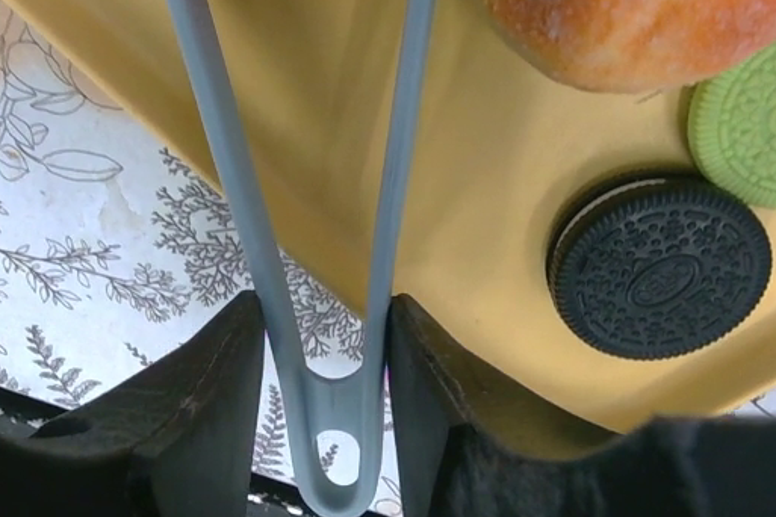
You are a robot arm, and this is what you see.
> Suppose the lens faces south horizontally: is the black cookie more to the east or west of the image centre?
West.
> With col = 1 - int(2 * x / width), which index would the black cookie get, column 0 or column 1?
Column 0.
